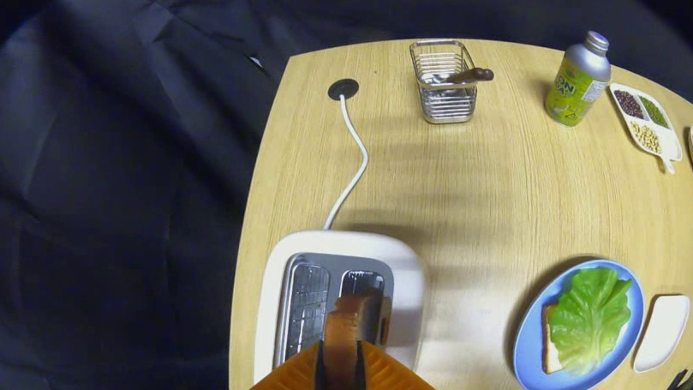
Q1. quick q: the blue plate @ column 530, row 350 under 10 centimeters from the cam? True or false?
A1. false

Q2. What's the depth to the bench @ column 471, row 187 (centimetres)? Digits only.
A2. 34.6

Q3. checking depth order, the point at column 495, row 333 or the white toaster @ column 334, row 282 nearer the camera?
A3. white toaster @ column 334, row 282

Q4. From where the camera stands, is the point at column 222, row 292 or the grommet @ column 343, row 88 closer?
A4. grommet @ column 343, row 88

